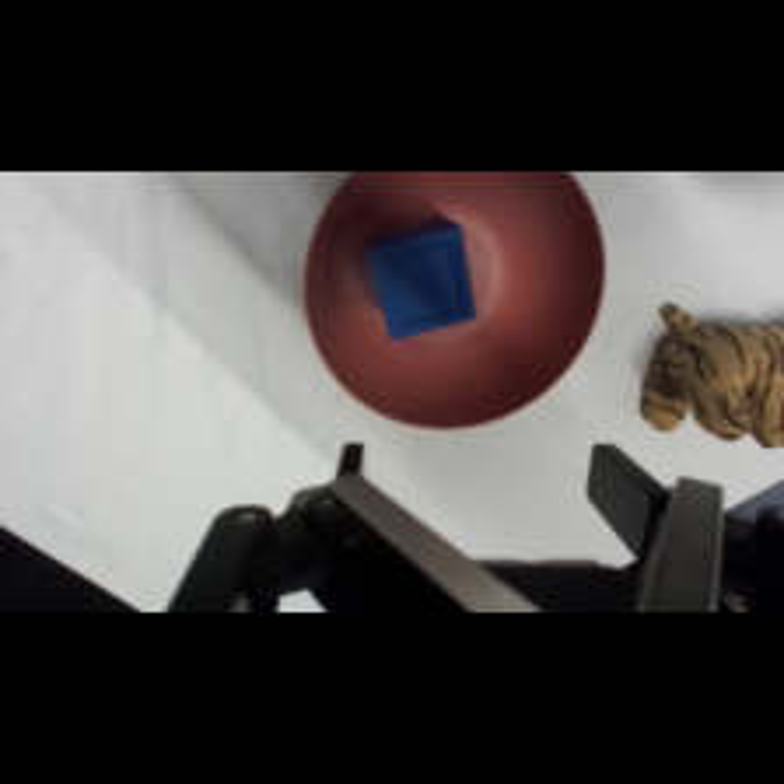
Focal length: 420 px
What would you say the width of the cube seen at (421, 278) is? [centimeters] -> 6.1 cm
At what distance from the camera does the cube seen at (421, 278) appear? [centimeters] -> 27.6 cm
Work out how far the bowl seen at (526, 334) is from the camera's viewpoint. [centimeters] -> 29.6 cm
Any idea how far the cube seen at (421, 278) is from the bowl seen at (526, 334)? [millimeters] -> 84 mm
